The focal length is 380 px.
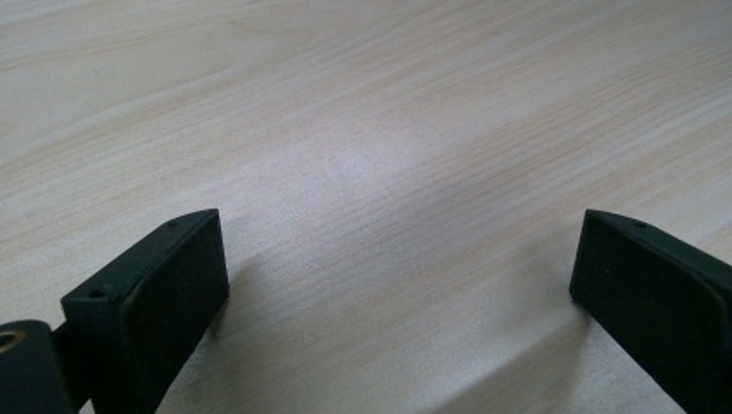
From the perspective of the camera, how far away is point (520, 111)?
0.17 metres

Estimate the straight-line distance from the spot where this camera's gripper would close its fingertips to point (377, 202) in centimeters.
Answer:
3.8

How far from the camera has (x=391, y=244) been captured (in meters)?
0.14

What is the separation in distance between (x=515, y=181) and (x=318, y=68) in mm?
103

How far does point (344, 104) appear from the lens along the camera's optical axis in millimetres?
167

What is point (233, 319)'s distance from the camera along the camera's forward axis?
0.11m

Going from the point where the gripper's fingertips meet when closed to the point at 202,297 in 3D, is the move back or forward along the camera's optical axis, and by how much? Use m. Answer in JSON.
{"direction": "back", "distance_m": 0.024}

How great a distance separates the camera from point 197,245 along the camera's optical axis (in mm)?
87

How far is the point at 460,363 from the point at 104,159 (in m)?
0.16

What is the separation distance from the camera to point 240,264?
0.14 metres

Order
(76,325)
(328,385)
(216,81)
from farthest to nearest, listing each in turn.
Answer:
(216,81)
(328,385)
(76,325)

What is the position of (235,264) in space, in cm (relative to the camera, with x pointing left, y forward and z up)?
(4.7, 13.6, -2.1)

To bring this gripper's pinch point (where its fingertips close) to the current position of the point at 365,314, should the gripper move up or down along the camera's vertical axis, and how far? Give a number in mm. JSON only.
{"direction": "down", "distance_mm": 29}

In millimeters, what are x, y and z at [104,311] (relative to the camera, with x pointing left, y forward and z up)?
(44, 62, -17)

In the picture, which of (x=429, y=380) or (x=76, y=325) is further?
(x=429, y=380)

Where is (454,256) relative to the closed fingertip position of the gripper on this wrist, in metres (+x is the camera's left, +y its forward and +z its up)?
(-0.022, 0.022, -0.010)

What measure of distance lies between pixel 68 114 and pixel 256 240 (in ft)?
0.36

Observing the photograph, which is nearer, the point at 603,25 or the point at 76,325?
the point at 76,325

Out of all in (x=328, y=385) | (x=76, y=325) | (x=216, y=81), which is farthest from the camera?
(x=216, y=81)

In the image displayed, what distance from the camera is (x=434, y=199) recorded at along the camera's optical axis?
14.7cm

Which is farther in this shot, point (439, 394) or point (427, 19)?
point (427, 19)

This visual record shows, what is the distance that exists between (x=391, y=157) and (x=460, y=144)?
1.18 inches

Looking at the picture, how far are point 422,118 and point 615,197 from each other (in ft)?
0.28

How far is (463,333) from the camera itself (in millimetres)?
126

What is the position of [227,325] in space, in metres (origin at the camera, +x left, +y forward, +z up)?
(0.040, 0.107, -0.034)

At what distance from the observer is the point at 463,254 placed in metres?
0.14

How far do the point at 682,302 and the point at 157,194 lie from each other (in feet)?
0.54
